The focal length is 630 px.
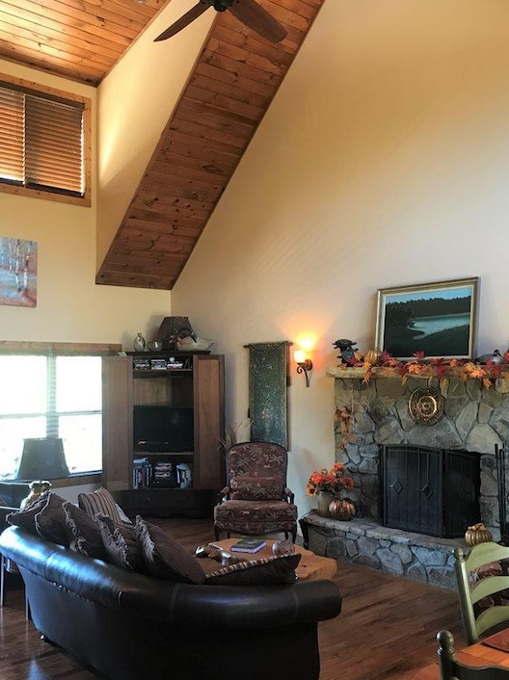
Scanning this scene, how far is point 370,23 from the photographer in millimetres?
6241

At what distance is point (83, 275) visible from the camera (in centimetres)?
782

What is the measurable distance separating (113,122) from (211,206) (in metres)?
1.55

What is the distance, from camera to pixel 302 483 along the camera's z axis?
6841 mm

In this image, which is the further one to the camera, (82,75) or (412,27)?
(82,75)

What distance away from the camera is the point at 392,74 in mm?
6056

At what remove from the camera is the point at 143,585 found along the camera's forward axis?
2978mm

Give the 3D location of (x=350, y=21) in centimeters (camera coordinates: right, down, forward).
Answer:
(95, -316, 641)

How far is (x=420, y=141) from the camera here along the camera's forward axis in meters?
5.80

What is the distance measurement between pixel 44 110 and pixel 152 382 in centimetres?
361

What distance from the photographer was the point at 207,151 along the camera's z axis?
7364mm

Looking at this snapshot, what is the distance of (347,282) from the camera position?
6.40 m

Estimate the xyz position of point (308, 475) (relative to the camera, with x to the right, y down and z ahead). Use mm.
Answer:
(578, 1442, 6737)

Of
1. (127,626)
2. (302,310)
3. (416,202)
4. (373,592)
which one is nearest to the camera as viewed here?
(127,626)

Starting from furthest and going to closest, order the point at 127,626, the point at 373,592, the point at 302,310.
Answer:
1. the point at 302,310
2. the point at 373,592
3. the point at 127,626

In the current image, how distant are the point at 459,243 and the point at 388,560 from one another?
9.10ft

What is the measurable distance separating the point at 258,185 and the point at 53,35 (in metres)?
2.75

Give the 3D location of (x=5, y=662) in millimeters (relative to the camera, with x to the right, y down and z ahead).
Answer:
(-1473, 1907, 3664)

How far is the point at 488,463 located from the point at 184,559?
3.05 m

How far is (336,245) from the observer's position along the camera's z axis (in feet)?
21.4

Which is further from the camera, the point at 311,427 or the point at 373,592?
the point at 311,427

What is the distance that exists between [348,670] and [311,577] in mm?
653

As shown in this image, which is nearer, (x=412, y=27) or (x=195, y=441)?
(x=412, y=27)
